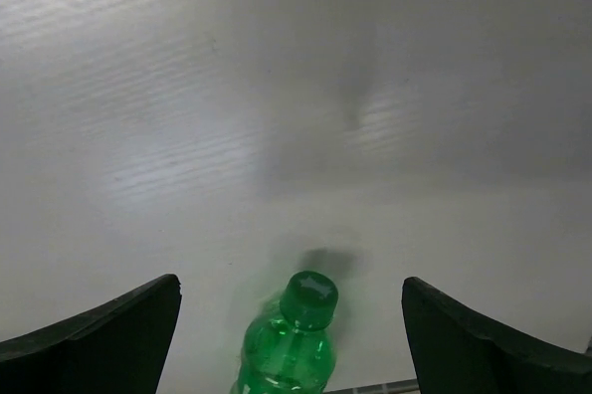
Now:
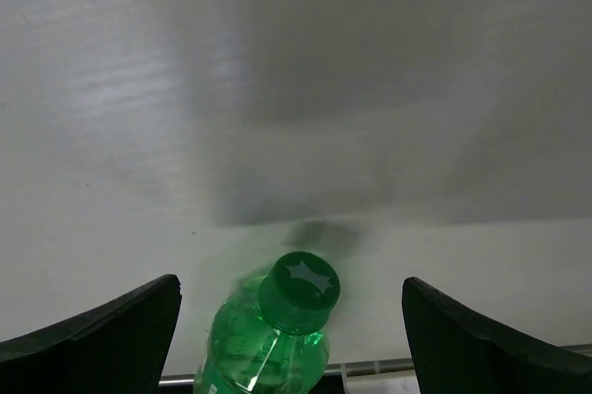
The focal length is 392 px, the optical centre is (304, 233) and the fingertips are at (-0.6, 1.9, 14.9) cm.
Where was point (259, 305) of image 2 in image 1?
[280, 316]
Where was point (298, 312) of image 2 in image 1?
[309, 311]
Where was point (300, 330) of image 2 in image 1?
[312, 326]
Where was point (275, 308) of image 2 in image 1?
[292, 312]
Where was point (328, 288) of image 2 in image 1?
[329, 293]
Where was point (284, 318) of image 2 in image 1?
[299, 318]
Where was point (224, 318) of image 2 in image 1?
[253, 331]
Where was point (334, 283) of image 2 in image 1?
[333, 290]
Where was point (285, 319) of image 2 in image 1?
[300, 319]
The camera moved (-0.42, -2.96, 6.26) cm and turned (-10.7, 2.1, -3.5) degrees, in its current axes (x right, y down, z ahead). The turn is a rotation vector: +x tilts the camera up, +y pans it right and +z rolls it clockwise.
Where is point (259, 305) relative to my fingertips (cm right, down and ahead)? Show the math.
Match in image 1: (280, 316)
Lens distortion: small
With the camera's turn undone = (280, 316) rotated by (10.7, -2.1, 3.5) degrees = (263, 240)
Parallax in y = 240 − 305 = -65 px
Pixels from centre = 240 − 233 = 7 px
Depth = (focal length × move down − pixels from centre × move ahead) ÷ parallax = (392 × (-2.96) − 7 × 6.26) ÷ (-65) = (-1160.32 − 43.82) ÷ (-65) = -1204.14 ÷ (-65) = 18.5 cm
Right of the camera = (x − centre x) × depth ÷ focal length = (259 − 304) × 18.5 ÷ 392 = -2.1 cm
Down from the camera = (y − centre y) × depth ÷ focal length = (305 − 233) × 18.5 ÷ 392 = 3.4 cm
From the fingertips = (right, down, depth) − fingertips = (-2.1, 3.4, 18.5) − (-0.6, 1.9, 14.9) = (-1.5, 1.5, 3.6) cm
Between the fingers? no
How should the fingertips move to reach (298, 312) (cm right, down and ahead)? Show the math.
Match in image 1: (309, 311)
Lens distortion: small
With the camera's turn undone = (309, 311) rotated by (10.7, -2.1, 3.5) degrees = (292, 237)
Parallax in y = 237 − 312 = -75 px
Pixels from centre = 237 − 233 = 4 px
Depth = (focal length × move down − pixels from centre × move ahead) ÷ parallax = (392 × (-2.96) − 4 × 6.26) ÷ (-75) = (-1160.32 − 25.04) ÷ (-75) = -1185.36 ÷ (-75) = 15.8 cm
Right of the camera = (x − centre x) × depth ÷ focal length = (298 − 304) × 15.8 ÷ 392 = -0.2 cm
Down from the camera = (y − centre y) × depth ÷ focal length = (312 − 233) × 15.8 ÷ 392 = 3.2 cm
From the fingertips = (right, down, depth) − fingertips = (-0.2, 3.2, 15.8) − (-0.6, 1.9, 14.9) = (0.4, 1.3, 0.9) cm
Between the fingers? maybe
